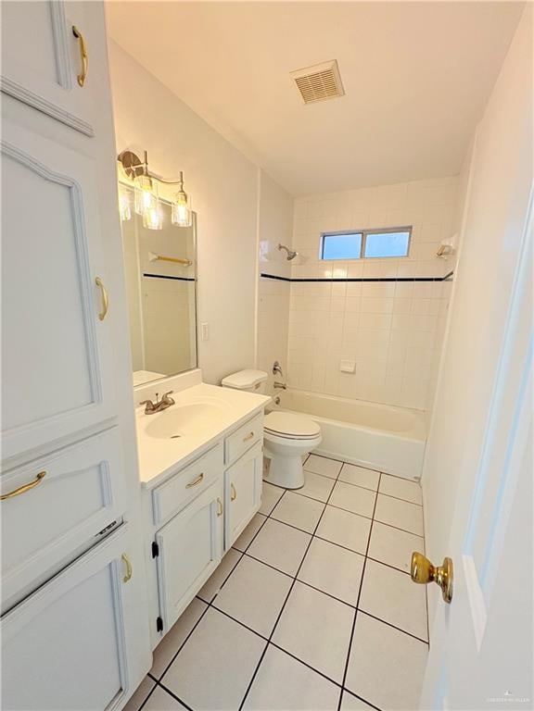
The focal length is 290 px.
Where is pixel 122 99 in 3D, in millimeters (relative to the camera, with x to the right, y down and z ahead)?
(-641, -1140, 1275)

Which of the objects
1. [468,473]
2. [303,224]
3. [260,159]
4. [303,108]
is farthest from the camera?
[303,224]

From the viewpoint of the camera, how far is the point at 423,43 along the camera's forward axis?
119 centimetres

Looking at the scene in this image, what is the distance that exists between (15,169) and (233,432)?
1135 millimetres

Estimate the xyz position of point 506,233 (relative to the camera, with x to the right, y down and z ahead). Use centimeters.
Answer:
(44, -22, 53)

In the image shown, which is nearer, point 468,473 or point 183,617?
point 468,473

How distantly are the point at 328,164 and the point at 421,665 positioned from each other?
9.64 ft

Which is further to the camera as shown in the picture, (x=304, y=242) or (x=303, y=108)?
(x=304, y=242)

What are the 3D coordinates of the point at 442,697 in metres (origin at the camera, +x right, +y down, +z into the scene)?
(0.30, 0.59, 0.49)

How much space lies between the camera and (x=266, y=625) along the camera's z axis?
1.26 m

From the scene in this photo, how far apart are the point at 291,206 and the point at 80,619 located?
3.19 meters

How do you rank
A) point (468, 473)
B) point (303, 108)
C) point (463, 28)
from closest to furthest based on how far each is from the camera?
point (468, 473)
point (463, 28)
point (303, 108)

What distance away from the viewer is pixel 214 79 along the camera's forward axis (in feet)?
4.63

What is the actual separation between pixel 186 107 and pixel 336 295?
196cm

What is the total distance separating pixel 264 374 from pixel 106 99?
1.81m

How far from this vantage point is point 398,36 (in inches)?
45.8

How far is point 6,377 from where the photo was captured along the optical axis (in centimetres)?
54

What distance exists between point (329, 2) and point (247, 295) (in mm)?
1576

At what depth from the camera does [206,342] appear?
196 cm

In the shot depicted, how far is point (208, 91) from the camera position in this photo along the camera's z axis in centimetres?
149

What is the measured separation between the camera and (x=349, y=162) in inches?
86.7

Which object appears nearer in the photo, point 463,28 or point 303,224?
point 463,28

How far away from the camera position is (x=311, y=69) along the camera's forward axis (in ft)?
4.36
